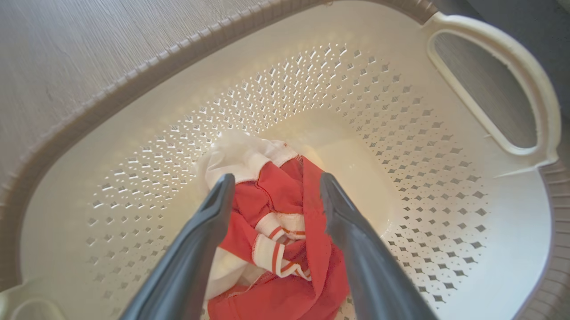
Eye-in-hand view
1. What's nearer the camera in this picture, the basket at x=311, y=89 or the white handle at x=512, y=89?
The basket.
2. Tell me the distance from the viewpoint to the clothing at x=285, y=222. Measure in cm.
19.1 cm.
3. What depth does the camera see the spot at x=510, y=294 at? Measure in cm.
12.4 cm.
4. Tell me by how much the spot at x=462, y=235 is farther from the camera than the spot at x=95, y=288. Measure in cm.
3.3 cm.
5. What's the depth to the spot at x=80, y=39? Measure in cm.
28.4 cm.
